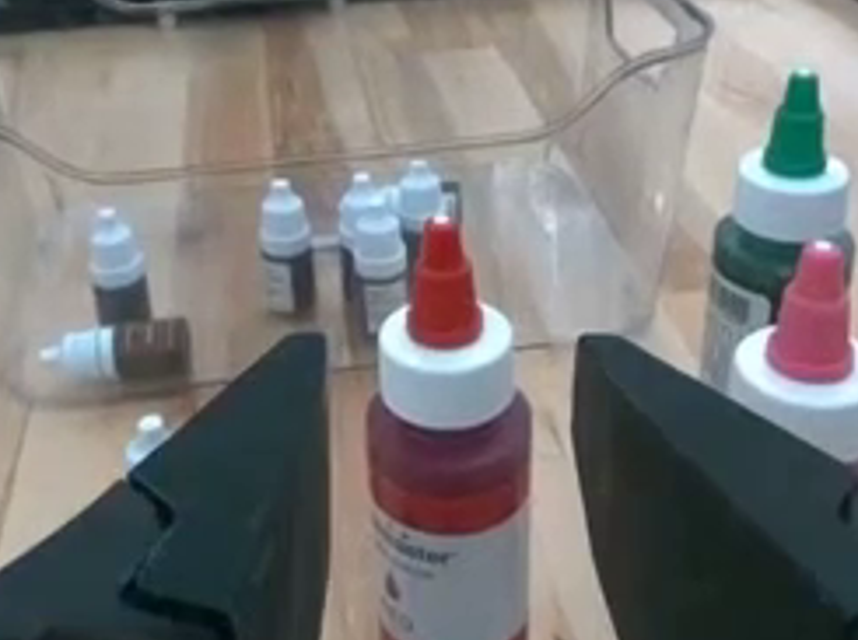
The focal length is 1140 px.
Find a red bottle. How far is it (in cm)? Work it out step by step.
Location: (443, 491)
Endpoints: (369, 470), (530, 470)
Apparent size = 530 - 369 = 161 px
Real size ≈ 3.3 cm
Depth = focal length · real size / apparent size = 1140 · 3.3 / 161 = 23.4 cm
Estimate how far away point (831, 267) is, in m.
0.210
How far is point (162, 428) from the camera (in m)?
0.356
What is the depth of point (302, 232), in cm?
32.3
